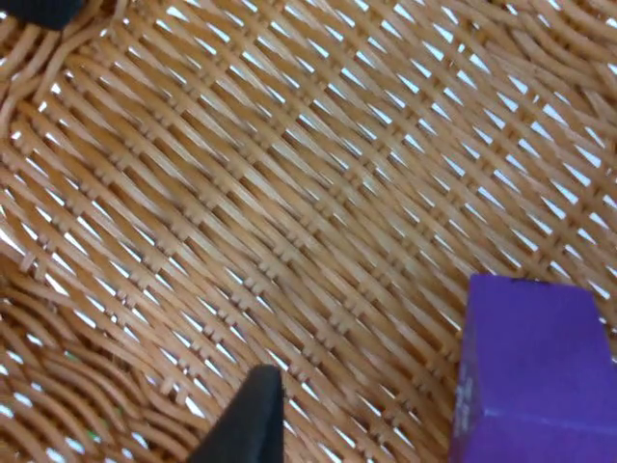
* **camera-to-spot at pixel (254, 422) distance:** 0.090m
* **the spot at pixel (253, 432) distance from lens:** 0.087m
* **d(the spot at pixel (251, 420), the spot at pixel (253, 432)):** 0.004m
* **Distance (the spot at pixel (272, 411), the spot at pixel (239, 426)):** 0.008m
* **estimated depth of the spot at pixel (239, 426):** 0.089m
